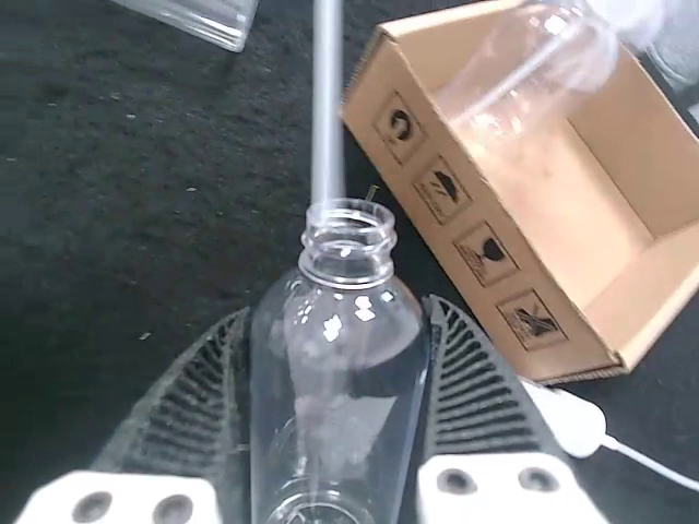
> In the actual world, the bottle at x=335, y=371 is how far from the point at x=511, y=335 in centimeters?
12.4 cm
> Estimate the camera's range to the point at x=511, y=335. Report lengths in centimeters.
20.8 cm
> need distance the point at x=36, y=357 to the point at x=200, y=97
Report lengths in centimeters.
12.0 cm
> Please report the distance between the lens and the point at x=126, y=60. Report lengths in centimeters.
20.5 cm
